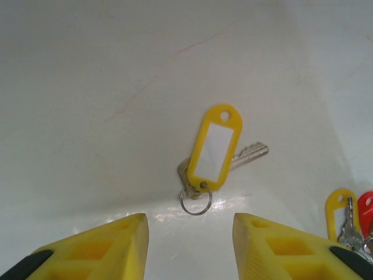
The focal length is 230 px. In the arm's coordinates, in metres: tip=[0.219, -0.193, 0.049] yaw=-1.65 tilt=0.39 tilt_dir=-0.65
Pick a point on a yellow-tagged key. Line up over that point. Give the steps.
Yellow-tagged key: at (212, 153)
Spot straight below the gripper: (177, 196)
Offset right in the picture: about 0.020 m
Offset up in the picture: about 0.024 m
Picture right, in the arm's axes = (cos(yaw), sin(yaw)) = (cos(-1.65), sin(-1.65)) = (-0.079, -0.997)
Picture up, in the arm's axes = (-sin(yaw), cos(yaw)) = (0.997, -0.079)
Move = offset right * picture right + offset up * picture up = 0.020 * (-0.079, -0.997) + 0.024 * (0.997, -0.079) = (0.022, -0.022) m
Target = tip + move = (0.219, -0.193) + (0.022, -0.022) = (0.241, -0.215) m
Length of the move = sqrt(0.022^2 + (-0.022)^2) = 0.031 m
Already lined up (within 0.02 m)? 0.031 >= 0.02, so no
